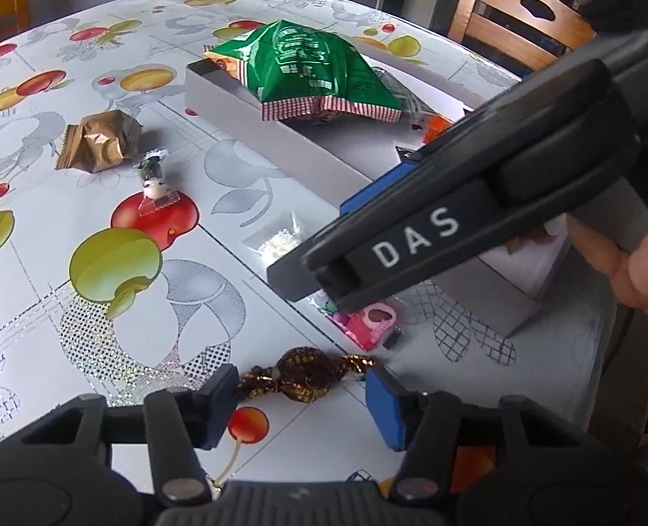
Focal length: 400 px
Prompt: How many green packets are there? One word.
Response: One

Prompt: i need the depth for the brown packet near (x=98, y=140)
Response: 221 mm

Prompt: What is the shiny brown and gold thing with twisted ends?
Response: A wrapped candy

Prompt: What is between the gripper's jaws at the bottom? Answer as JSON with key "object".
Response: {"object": "wrapped candy"}

Prompt: What's the depth of the brown-and-gold twisted candy near (x=306, y=374) in this frame?
Response: 166 mm

